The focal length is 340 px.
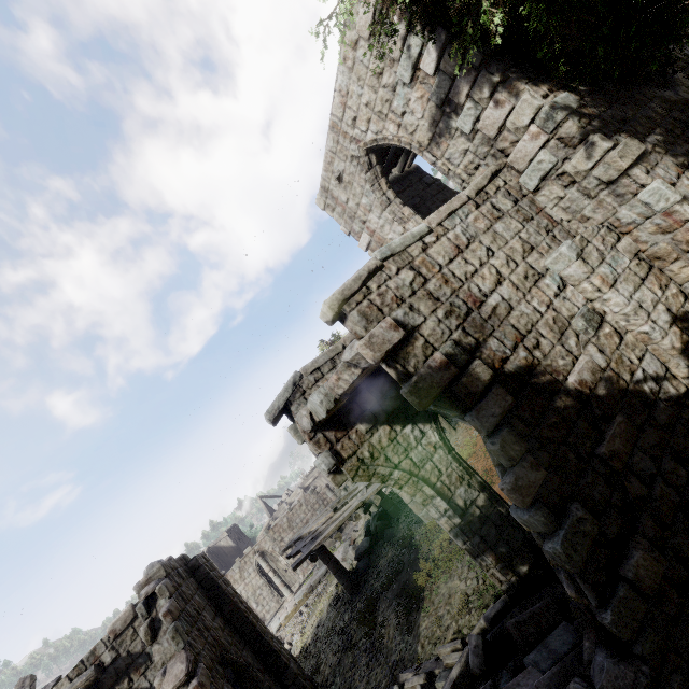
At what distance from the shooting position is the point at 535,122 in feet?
19.5

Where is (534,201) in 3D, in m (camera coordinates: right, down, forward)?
(3.69, -2.77, 6.70)

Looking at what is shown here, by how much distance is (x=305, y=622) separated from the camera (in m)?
19.7

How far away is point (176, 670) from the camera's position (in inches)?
263

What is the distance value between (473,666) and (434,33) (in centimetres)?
1111

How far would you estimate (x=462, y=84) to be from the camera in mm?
6414

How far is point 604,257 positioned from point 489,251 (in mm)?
1916

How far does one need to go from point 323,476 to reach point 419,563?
3253 cm

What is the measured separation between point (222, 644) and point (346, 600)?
7.41 metres

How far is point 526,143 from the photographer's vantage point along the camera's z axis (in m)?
6.25

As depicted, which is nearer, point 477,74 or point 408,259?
point 408,259

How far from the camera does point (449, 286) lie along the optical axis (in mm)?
5441

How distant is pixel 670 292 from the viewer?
5.81 meters

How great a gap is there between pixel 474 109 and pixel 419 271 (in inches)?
146

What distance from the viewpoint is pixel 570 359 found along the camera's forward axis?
5312mm

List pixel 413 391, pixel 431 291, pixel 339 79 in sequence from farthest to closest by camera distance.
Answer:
pixel 339 79 > pixel 431 291 > pixel 413 391

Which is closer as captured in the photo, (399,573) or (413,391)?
(413,391)

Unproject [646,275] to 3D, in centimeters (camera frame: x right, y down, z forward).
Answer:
(513, -118, 586)

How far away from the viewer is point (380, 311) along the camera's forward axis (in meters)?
5.02

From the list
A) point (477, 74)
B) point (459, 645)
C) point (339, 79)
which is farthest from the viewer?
point (339, 79)

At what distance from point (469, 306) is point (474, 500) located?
14.6 feet

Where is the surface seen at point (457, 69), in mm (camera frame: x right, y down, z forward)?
(1954, -4778, 5984)

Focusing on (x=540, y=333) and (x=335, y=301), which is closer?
(x=335, y=301)
